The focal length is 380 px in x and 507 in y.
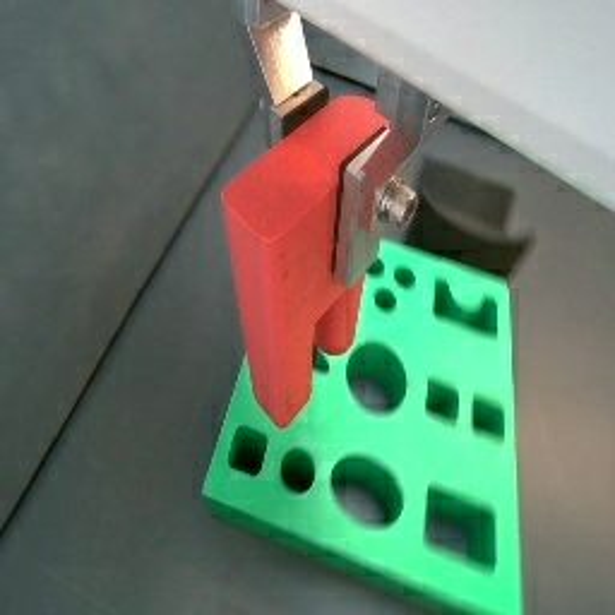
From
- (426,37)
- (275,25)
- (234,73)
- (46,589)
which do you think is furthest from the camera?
(234,73)

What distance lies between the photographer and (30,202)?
318mm

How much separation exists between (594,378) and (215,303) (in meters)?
0.407

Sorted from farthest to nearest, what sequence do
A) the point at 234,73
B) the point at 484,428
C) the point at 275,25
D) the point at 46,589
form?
the point at 234,73, the point at 484,428, the point at 46,589, the point at 275,25

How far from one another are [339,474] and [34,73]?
0.372 meters

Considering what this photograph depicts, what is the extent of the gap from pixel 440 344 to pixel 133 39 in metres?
0.399

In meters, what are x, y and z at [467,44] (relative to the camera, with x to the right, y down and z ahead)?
(0.029, -0.035, 0.064)

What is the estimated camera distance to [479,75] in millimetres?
65

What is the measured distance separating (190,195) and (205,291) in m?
0.106

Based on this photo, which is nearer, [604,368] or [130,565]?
[130,565]

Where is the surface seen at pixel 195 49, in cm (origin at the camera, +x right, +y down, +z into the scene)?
(-13.2, -24.8, 47.3)

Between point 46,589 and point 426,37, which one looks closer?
point 426,37

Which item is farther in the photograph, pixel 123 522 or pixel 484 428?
pixel 484 428

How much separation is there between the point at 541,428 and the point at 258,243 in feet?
1.212

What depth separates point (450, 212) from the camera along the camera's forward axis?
18.88 inches

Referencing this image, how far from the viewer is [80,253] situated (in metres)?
0.349

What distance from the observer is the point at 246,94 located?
0.546 meters

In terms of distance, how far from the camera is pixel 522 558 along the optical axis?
1.030 feet

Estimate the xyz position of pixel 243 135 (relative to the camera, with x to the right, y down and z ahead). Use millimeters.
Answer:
(-79, -183, 524)

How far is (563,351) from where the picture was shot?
407mm

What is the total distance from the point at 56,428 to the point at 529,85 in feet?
1.236

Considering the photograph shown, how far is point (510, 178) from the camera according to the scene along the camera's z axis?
52.5 cm

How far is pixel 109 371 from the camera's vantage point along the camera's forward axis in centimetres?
35.9
